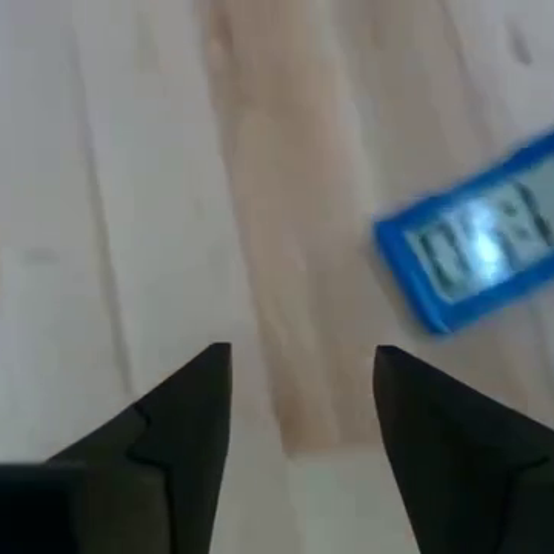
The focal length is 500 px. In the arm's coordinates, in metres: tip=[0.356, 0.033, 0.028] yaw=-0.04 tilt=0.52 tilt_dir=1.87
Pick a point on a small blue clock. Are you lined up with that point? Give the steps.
Small blue clock: pixel (488, 239)
Going straight down, the gripper lands at: (317, 360)
Offset right in the image ≈ 0.046 m
Offset up in the image ≈ 0.032 m
Image right, in the arm's axes = (cos(yaw), sin(yaw)) = (cos(-0.04), sin(-0.04)) = (0.999, -0.040)
Image up, in the arm's axes = (-sin(yaw), cos(yaw)) = (0.040, 0.999)
Move = offset right * image right + offset up * image up = 0.046 * (0.999, -0.040) + 0.032 * (0.040, 0.999) = (0.047, 0.030) m
New position = tip + move = (0.356, 0.033) + (0.047, 0.030) = (0.403, 0.063) m
Length of the move = sqrt(0.047^2 + 0.030^2) = 0.056 m
Lined up (within 0.02 m)? 0.056 >= 0.02, so no
